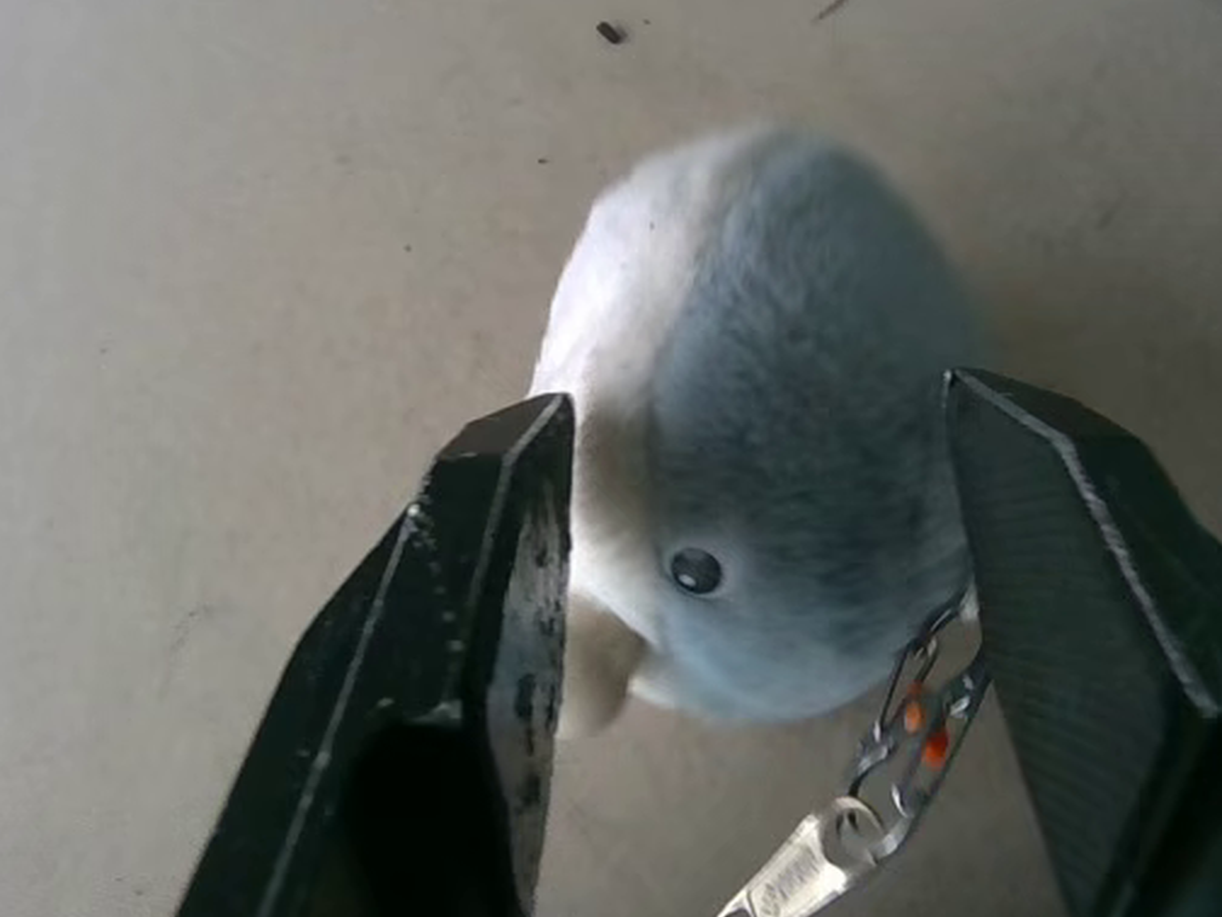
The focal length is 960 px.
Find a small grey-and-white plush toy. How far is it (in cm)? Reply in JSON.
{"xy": [745, 440], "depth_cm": 10.0}
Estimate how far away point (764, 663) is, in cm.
10.8
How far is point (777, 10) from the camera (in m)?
0.24
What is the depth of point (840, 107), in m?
0.21
